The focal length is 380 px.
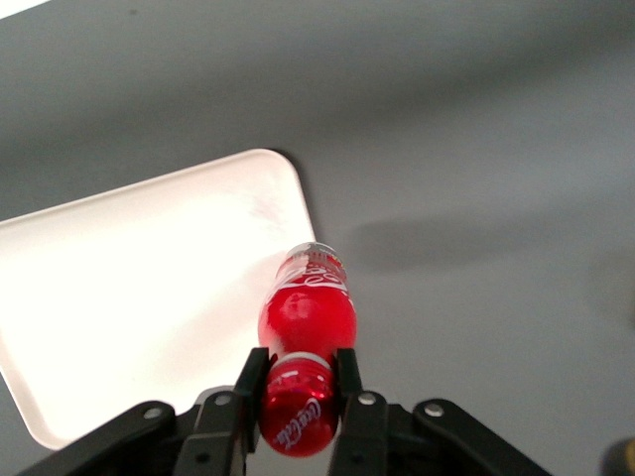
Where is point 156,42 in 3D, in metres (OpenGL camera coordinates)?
(-0.153, 0.181, -0.349)

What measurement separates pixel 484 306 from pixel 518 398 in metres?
0.12

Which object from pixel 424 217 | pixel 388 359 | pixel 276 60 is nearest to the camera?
pixel 276 60

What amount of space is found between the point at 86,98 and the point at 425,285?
377 millimetres

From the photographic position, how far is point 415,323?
0.40 metres

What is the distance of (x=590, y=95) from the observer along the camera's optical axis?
35.1 centimetres

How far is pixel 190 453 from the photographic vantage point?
7.9 cm

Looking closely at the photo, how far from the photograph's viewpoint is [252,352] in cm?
14.4

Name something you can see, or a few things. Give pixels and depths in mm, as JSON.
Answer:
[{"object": "bottle", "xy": [307, 315], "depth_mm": 162}]

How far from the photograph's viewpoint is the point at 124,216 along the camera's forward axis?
1.256 ft

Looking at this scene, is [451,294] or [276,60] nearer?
[276,60]

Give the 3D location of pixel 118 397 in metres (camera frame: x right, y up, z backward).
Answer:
(-0.228, -0.178, -0.424)

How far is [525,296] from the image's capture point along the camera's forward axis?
1.283 feet

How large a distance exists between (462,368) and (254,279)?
0.24 metres

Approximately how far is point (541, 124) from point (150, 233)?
39.4 cm

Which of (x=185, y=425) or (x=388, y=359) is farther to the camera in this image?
(x=388, y=359)

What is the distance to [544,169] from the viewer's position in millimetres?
365

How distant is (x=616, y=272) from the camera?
0.38 meters
